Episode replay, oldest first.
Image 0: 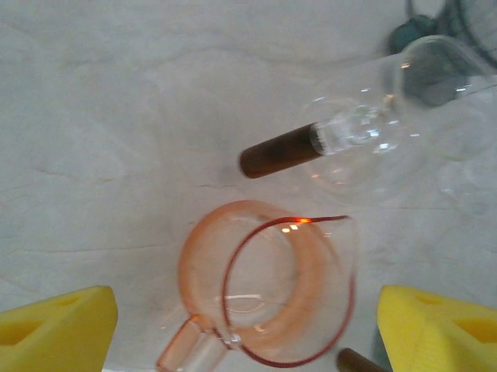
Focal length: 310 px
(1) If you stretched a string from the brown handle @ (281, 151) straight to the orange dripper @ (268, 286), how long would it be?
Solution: 0.115 m
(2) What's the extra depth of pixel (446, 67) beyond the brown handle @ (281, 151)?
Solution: 0.085 m
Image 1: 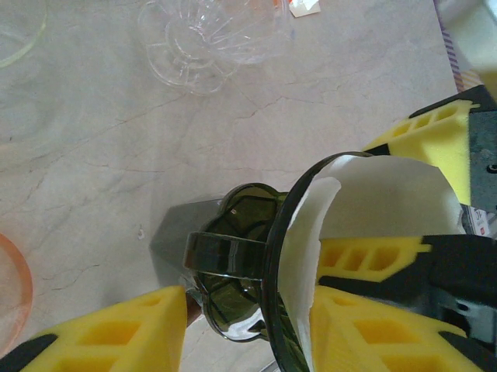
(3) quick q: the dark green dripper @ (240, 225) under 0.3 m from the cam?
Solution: yep
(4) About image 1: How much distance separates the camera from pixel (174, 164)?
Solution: 0.265 m
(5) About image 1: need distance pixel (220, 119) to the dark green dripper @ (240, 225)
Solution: 0.151 m
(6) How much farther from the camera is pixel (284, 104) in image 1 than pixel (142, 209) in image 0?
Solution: 0.113 m
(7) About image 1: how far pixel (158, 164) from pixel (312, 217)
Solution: 0.181 m
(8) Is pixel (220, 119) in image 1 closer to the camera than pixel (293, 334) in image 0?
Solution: nope
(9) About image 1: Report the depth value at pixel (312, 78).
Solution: 0.361 m
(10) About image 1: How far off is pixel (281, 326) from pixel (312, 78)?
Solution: 0.319 m
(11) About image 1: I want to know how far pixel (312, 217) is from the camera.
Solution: 0.108 m
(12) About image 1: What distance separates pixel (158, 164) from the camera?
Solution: 0.257 m
